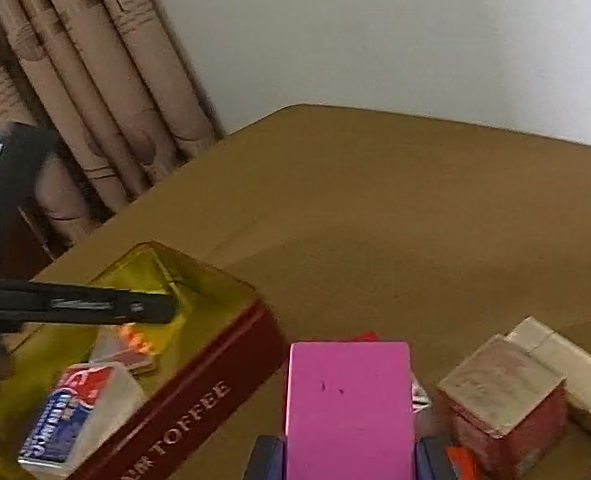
Now determine: the pink block seen at (347, 464) or point (104, 453), which is farther from the camera?
Answer:
Of the pink block seen at (347, 464) and point (104, 453), the more distant from the viewpoint is point (104, 453).
Relative to the camera, is point (35, 328) nearer than point (382, 157)? Answer yes or no.
Answer:
yes
So how far away from us is point (112, 294) in this picture?
Answer:
Looking through the camera, point (112, 294) is about 253 mm away.
How far apart, point to point, are the pink block seen at (347, 464) and point (571, 365)?
Answer:
The 3D distance between the pink block seen at (347, 464) and point (571, 365) comes to 167 mm.
